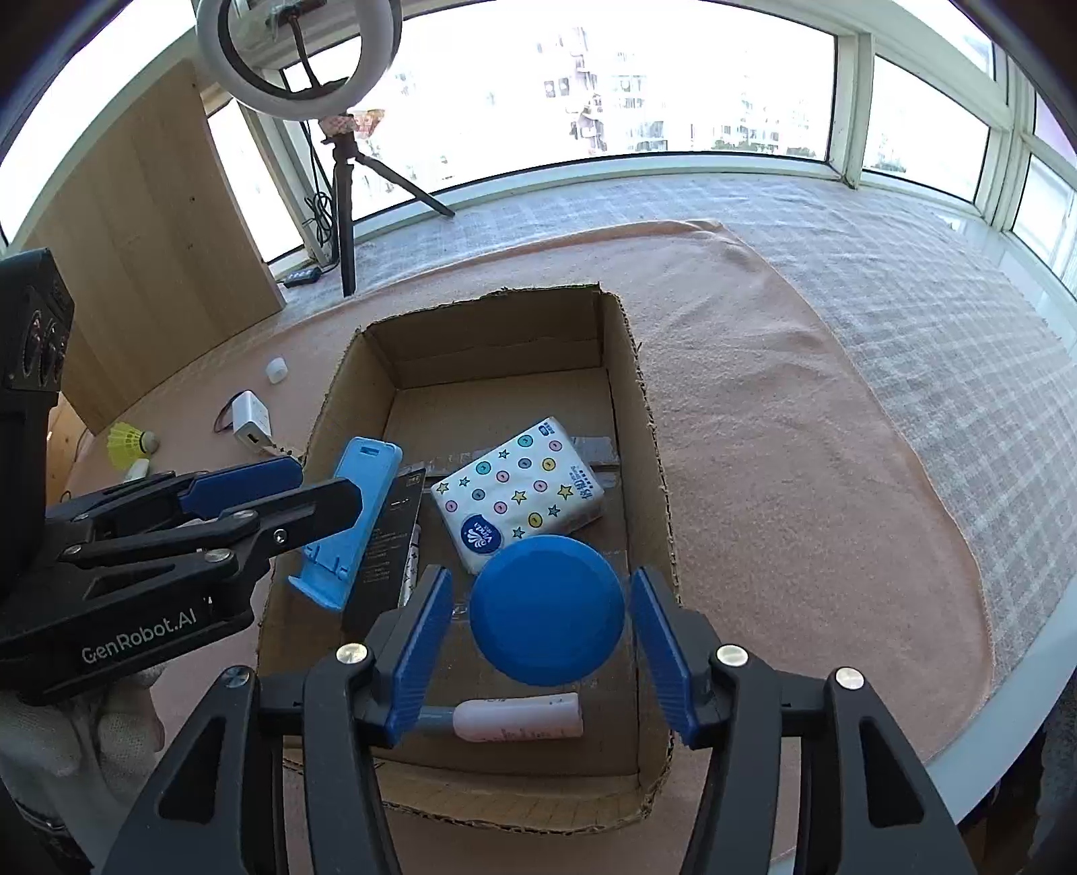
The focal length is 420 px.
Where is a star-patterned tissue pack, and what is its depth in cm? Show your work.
Pixel: (518, 498)
Opposite edges: (452, 537), (584, 460)
Size in the image = √((584 − 452)² + (537 − 460)²) = 153 px
Actual size ≈ 7.5 cm
Distance = focal length × actual size / size in the image = 420 × 7.5 / 153 = 20.6 cm
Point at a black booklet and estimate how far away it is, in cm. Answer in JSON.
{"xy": [390, 538], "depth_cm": 21.0}
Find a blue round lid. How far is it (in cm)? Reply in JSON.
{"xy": [547, 609], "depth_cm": 10.9}
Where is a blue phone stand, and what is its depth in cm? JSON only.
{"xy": [371, 478], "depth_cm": 17.2}
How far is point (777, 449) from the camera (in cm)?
22.5
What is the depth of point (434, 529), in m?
0.23
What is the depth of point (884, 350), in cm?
25.7
